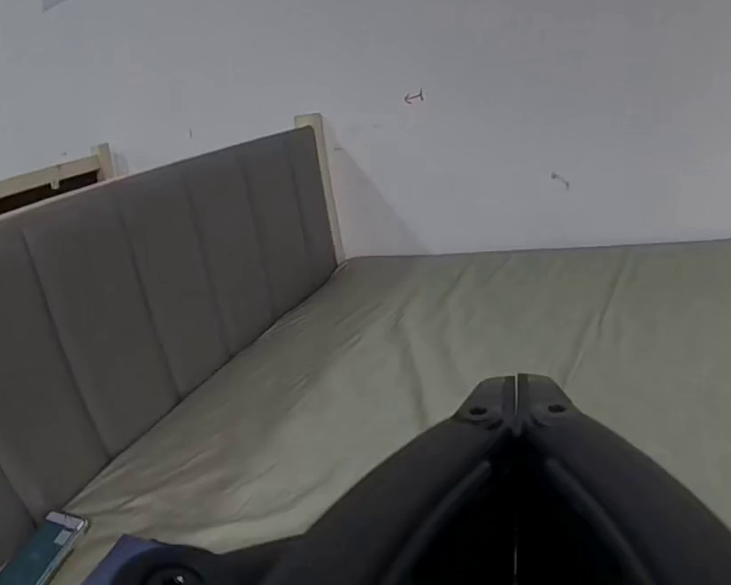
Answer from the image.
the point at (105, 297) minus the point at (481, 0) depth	-27.5cm
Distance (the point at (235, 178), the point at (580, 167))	74.1cm
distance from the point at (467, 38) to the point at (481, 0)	9.4cm
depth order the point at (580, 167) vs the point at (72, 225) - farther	The point at (580, 167)
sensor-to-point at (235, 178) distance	93.6cm
